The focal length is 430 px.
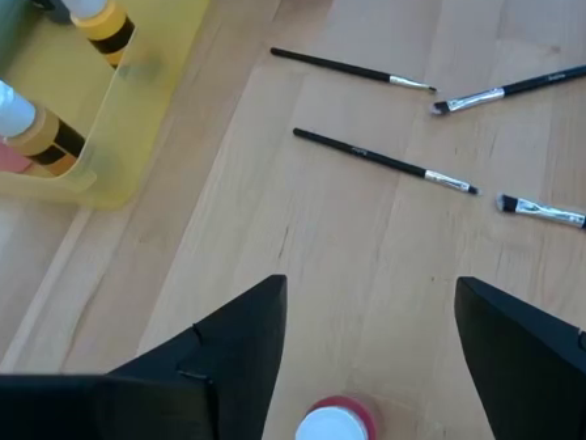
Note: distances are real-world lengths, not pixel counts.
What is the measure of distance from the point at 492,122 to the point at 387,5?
0.459 ft

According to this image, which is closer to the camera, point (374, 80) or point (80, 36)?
point (374, 80)

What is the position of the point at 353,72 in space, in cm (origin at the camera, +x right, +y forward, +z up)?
(4.8, 33.0, 11.6)

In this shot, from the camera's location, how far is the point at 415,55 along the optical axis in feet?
1.069

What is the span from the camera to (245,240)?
30.1 centimetres

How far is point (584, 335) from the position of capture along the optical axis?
69 mm

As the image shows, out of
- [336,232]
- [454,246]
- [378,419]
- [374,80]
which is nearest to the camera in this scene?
[378,419]

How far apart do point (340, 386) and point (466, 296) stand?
0.178m

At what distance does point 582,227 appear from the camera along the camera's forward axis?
9.89 inches

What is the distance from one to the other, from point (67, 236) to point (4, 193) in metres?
0.070

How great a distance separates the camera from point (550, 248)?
25.2 centimetres

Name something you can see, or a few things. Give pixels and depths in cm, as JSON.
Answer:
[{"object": "white-capped bottle", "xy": [332, 430], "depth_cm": 15.7}]

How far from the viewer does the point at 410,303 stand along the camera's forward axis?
0.855 feet

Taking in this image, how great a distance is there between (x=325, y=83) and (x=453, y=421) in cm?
25.4

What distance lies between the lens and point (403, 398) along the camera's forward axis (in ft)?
0.795

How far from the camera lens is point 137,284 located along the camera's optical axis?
308 mm

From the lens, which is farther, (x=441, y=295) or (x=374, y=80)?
(x=374, y=80)

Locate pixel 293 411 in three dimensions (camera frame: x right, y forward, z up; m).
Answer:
(0.001, 0.254, -0.115)
